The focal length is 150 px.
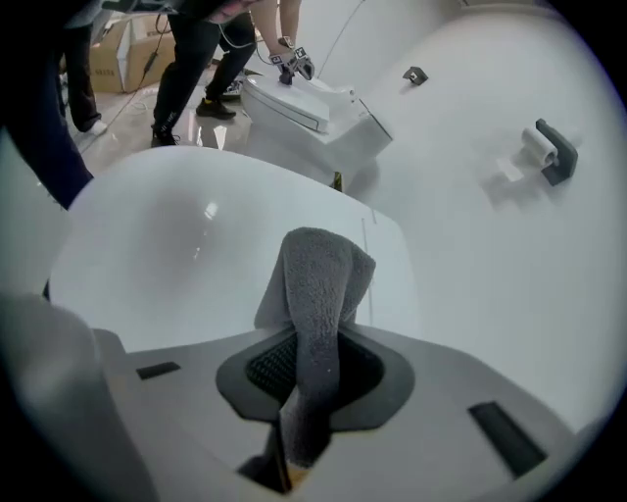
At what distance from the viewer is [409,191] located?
22.06 inches

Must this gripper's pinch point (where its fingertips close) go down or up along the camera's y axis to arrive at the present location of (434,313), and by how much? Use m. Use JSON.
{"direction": "down", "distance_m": 0.135}

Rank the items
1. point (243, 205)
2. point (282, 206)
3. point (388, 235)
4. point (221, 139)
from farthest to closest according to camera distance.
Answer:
point (221, 139)
point (388, 235)
point (282, 206)
point (243, 205)

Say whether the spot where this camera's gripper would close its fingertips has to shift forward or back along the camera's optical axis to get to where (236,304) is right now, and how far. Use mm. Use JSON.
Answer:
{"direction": "forward", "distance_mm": 35}

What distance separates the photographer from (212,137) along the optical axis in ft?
2.219

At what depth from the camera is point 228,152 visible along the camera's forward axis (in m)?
0.191

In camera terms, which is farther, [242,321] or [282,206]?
[282,206]

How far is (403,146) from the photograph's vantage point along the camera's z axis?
64.9cm

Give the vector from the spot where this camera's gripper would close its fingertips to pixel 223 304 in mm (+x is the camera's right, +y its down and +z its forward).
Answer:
(-88, 3, 28)

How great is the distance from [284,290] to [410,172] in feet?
2.534

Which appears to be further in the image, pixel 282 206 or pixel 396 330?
pixel 396 330

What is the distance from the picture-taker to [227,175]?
18.0 centimetres

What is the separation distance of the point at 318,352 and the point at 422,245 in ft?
1.757

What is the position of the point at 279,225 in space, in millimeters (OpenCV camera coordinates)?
(-51, -36, 202)

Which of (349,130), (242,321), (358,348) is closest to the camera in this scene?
(358,348)

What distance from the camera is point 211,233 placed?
14.8cm

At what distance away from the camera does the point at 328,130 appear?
60.2cm

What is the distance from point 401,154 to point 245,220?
86.6 centimetres

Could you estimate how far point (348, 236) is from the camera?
270 mm

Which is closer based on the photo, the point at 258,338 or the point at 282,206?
the point at 258,338

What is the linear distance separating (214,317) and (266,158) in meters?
0.846

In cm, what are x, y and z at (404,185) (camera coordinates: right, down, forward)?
(40.6, -29.9, 59.6)

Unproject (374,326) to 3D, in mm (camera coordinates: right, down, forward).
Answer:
(101, 130, 230)

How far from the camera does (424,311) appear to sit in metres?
0.384

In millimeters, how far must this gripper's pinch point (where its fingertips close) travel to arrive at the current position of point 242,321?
81

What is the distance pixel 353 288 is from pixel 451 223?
0.513 meters

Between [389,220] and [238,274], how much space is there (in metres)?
0.389
